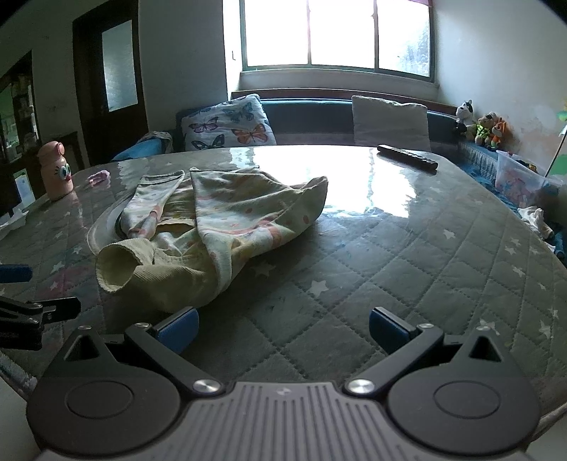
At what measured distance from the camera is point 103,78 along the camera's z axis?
1.913 meters

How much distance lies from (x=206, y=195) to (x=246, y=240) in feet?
0.621

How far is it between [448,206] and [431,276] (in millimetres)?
198

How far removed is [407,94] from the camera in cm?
220.2

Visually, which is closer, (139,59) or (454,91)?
(139,59)

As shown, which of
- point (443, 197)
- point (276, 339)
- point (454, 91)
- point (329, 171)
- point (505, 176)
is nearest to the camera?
point (276, 339)

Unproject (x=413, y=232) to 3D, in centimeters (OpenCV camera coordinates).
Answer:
(16.6, -1.7, 31.1)

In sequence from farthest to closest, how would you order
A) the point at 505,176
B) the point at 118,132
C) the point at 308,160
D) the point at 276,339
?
1. the point at 118,132
2. the point at 505,176
3. the point at 308,160
4. the point at 276,339

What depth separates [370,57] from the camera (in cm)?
215.5

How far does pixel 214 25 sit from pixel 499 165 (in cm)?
227.4

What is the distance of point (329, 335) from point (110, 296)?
0.221 metres

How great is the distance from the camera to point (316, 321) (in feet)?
0.684

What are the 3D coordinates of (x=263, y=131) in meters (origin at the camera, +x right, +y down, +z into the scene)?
(-0.142, -0.782, 1.683)

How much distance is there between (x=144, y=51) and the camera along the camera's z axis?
158.8 cm

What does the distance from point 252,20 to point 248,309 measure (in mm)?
3026

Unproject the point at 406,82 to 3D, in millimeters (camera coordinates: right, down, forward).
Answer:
(1270, -1702, 2142)

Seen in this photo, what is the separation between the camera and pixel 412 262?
0.858 ft

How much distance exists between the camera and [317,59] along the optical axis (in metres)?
2.234

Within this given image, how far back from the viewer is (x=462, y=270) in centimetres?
24.6

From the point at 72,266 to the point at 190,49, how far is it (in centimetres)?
217.2

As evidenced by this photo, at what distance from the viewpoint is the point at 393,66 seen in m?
2.166

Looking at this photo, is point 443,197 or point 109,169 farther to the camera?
point 109,169

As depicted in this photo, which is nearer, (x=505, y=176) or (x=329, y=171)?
(x=329, y=171)
